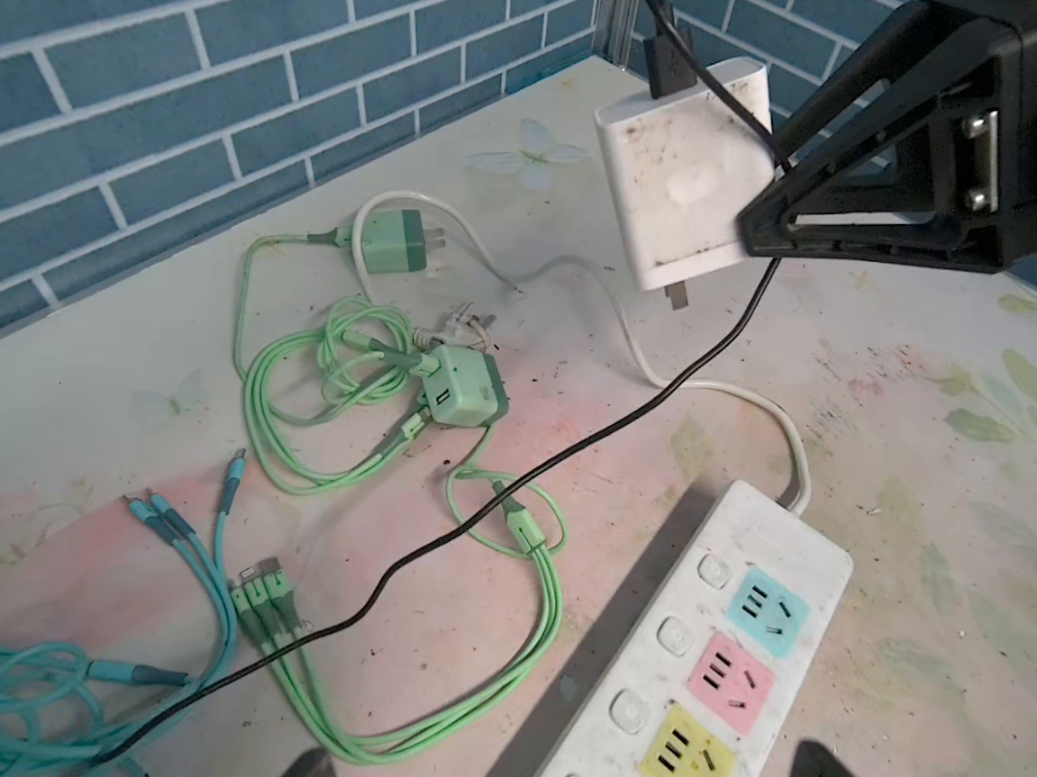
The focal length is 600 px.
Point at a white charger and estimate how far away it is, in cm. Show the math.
Location: (681, 176)
Edge pixels: (614, 201), (772, 161)
Size in the image = sqrt((772 - 614)**2 + (201 - 161)**2) = 163 px
Physical size ~ 5.3 cm
Distance = focal length * physical size / size in the image = 600 * 5.3 / 163 = 19.5 cm
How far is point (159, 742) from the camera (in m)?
0.27
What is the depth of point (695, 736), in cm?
27.4
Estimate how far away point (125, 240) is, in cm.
45.0
